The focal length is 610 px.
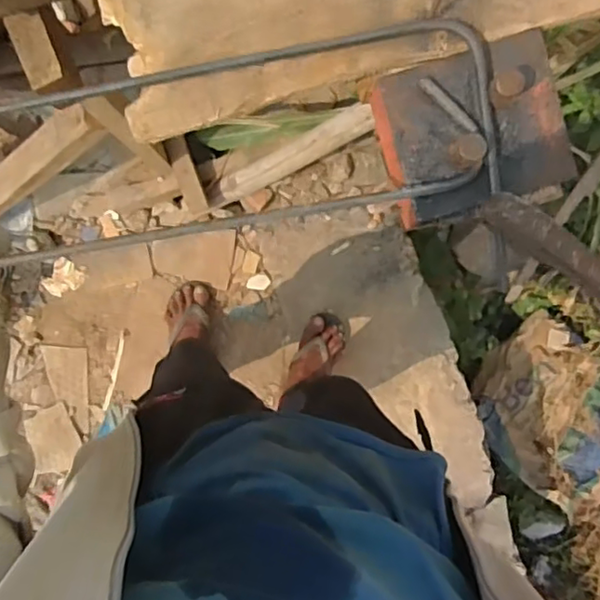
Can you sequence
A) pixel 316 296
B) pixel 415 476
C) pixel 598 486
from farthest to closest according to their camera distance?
pixel 598 486, pixel 316 296, pixel 415 476

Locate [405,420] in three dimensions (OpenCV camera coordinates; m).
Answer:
(0.244, 0.280, 1.417)

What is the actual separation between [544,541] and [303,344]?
3.426 feet

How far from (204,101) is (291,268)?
3.321 ft

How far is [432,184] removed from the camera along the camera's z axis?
365mm

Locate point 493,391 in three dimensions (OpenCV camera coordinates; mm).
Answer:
(540, 256, 1713)

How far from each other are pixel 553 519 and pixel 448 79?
1739 millimetres

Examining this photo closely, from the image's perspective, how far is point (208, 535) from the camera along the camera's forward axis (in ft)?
1.223

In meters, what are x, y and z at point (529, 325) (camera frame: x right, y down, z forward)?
(0.675, 0.075, 1.813)

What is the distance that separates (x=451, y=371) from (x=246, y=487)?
1.043 m

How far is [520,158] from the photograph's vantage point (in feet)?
1.221

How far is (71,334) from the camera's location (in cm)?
140.2

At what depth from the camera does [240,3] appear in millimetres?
371

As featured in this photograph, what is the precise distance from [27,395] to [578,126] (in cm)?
133.1

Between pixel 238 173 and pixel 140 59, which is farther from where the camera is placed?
pixel 238 173

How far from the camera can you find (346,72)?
374 millimetres

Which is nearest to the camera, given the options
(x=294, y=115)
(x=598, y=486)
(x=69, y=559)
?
(x=69, y=559)

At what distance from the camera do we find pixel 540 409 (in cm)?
181.5

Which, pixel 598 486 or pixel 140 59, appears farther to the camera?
pixel 598 486

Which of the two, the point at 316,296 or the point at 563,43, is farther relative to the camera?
the point at 316,296

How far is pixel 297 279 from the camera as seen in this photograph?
1389 millimetres

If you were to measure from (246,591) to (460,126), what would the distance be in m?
0.290

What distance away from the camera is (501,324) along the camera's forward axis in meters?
1.841
